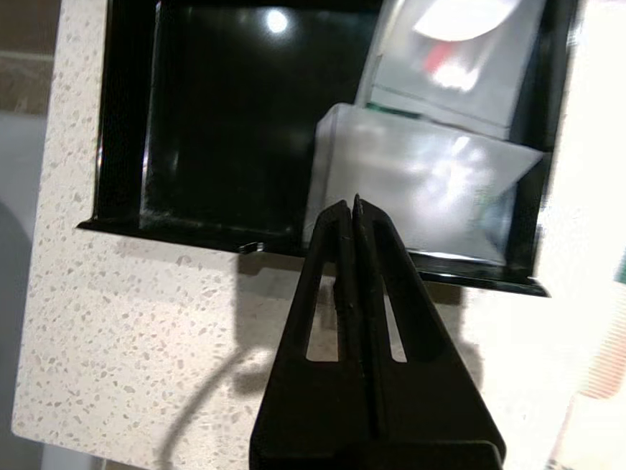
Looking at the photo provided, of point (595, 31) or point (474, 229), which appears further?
point (595, 31)

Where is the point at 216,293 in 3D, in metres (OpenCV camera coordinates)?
(-0.054, 0.033, 0.262)

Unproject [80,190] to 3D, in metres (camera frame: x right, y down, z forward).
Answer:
(-0.137, -0.026, 0.275)

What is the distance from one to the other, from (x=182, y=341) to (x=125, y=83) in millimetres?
142

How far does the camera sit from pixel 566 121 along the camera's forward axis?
231mm

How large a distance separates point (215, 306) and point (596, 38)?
24.0cm

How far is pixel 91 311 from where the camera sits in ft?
0.904

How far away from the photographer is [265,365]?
0.258 m

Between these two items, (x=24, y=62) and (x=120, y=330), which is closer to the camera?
(x=120, y=330)

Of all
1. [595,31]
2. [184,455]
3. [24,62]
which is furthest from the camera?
[24,62]

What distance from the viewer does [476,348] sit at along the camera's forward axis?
9.37 inches

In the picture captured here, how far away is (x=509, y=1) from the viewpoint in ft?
0.643

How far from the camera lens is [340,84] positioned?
24.4 centimetres

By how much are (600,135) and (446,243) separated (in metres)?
0.101

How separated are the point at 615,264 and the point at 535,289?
0.237 feet

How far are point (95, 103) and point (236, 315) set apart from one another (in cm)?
14.8

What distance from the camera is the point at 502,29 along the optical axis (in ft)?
0.673

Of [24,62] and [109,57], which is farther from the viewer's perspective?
[24,62]

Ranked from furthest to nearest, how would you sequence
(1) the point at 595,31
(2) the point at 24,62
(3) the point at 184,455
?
1. (2) the point at 24,62
2. (3) the point at 184,455
3. (1) the point at 595,31

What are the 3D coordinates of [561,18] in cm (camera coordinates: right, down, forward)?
(10.5, -9.1, 19.6)

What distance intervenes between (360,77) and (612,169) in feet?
0.436

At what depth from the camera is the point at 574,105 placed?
0.758 feet

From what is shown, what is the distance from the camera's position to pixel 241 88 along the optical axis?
0.829 ft
